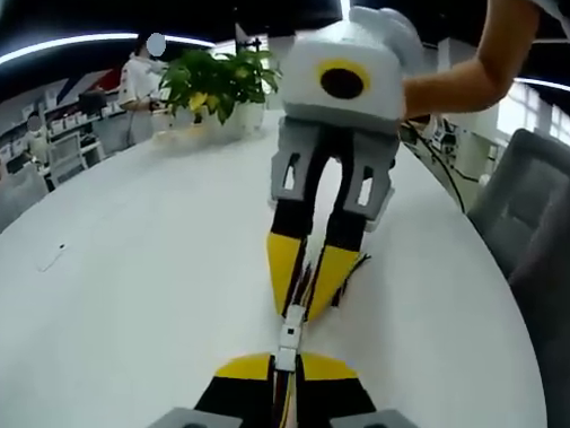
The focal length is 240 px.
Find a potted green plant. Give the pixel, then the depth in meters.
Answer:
(215,85), 0.565 meters

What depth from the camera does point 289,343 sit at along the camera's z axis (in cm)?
11.7

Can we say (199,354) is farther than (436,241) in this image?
No

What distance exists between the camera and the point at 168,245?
0.243 metres

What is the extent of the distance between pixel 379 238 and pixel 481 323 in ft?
0.461

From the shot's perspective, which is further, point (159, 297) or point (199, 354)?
point (159, 297)

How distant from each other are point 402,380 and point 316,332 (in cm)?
6.9

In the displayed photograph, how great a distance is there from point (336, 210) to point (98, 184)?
2.128 ft

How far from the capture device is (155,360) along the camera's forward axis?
0.403 feet

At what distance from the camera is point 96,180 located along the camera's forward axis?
21.36 inches

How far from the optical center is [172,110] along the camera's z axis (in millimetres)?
645

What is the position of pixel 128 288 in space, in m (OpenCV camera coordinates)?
(-0.151, 0.066, 0.183)

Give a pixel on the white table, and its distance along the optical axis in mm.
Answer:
[111, 302], 167 mm

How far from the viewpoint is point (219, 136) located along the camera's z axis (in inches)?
25.66

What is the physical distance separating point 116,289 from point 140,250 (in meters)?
0.063

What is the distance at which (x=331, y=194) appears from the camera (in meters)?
0.339

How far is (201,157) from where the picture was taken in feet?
1.835

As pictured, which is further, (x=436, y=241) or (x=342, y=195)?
(x=436, y=241)

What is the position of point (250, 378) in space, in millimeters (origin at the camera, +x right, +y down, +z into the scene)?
(-13, 60, 72)
